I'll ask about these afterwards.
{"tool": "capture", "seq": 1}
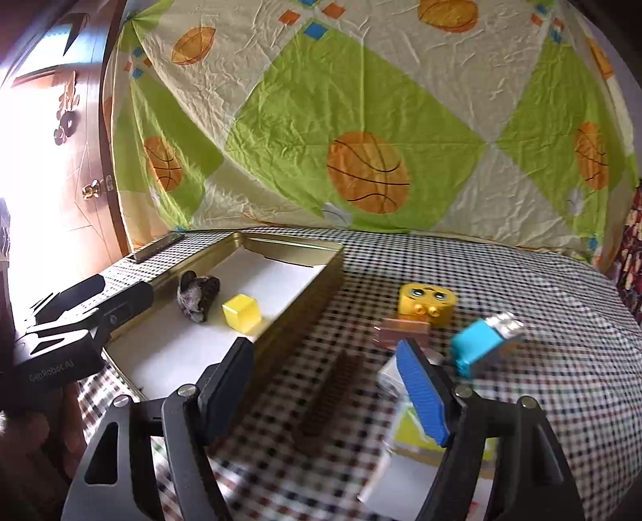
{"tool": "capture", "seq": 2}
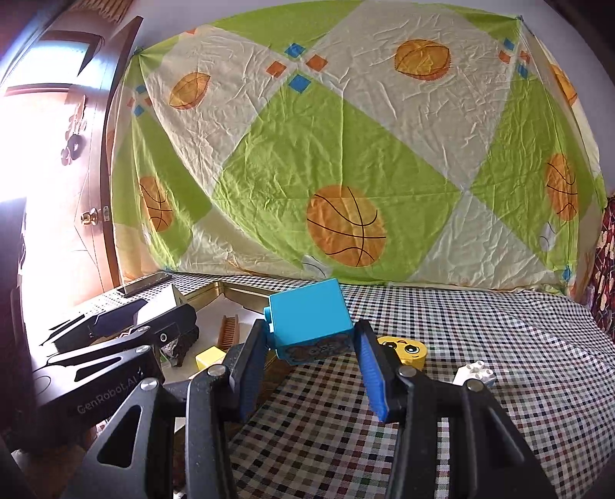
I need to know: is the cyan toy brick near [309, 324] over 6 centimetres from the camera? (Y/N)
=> Y
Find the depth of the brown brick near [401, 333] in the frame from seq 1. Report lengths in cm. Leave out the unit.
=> 18.3
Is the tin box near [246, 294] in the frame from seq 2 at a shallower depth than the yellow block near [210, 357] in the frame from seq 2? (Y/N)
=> N
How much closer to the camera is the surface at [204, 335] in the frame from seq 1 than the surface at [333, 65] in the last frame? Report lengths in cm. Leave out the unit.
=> 11.7
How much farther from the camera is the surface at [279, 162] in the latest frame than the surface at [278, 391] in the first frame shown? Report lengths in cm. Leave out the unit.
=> 25.2
